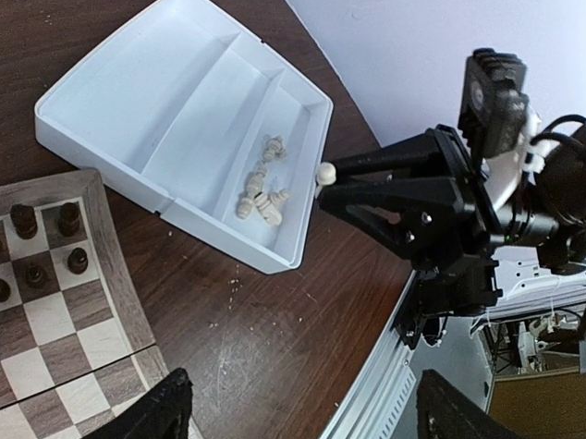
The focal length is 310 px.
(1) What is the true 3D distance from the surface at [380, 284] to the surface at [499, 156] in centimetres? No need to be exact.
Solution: 34 centimeters
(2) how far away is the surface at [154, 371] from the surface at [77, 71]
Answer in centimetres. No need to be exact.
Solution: 25 centimeters
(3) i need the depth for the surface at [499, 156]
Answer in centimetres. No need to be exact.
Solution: 14 centimeters
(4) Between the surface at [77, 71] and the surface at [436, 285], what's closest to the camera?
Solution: the surface at [77, 71]
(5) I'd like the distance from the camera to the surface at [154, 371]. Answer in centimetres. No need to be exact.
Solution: 19 centimeters
